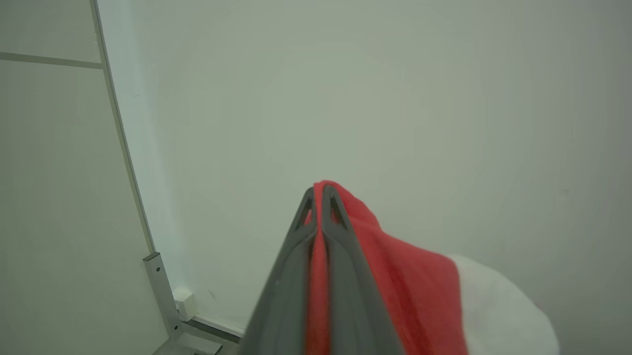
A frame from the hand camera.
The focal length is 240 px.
Question: Work out how far the surface at (522,89) is from the surface at (291,172). I need it in cm. A rough figure will do. Spell it out.
Answer: forty-five centimetres

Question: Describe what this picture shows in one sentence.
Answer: A gripper holds a red and white cloth in front of a plain pale wall, with some metal framing at the lower left.

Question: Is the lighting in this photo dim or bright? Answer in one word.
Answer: Dim

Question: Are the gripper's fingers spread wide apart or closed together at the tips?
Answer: The fingers are closed together at the tips, pinching something between them.

Question: Taking depth into account, what's the distance between the surface at (165,150) and the surface at (230,65)? I need it in cm. A rough figure will do. Spell it out.
Answer: thirty-four centimetres

Question: Determine the distance from the metal post at (160,291) to the surface at (382,189). I need it in cm. A rough figure will do. Spell it out.
Answer: seventy-four centimetres

Question: Next, the distance between the surface at (183,97) and the surface at (272,149). I need it in cm. A rough figure will do. Spell it out.
Answer: thirty centimetres

